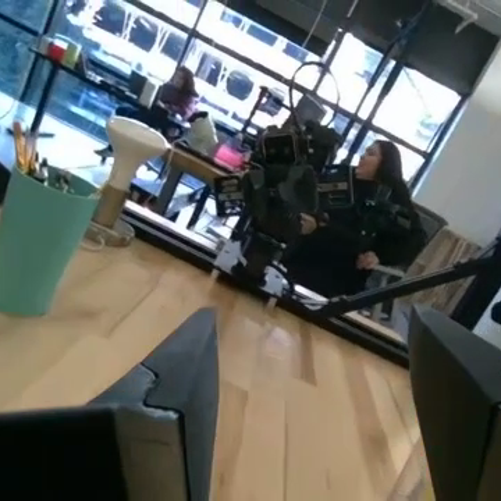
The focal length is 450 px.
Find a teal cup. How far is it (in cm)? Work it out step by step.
Location: (46, 210)
Endpoints: (12, 314), (60, 170)
Size in the image = sqrt((60 - 12)^2 + (314 - 170)^2) = 152 px
True size ≈ 14.5 cm
Depth = focal length * true size / size in the image = 450 * 14.5 / 152 = 42.9 cm
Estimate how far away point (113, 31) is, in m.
4.146
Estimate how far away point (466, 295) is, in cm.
76.5
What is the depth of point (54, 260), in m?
0.416
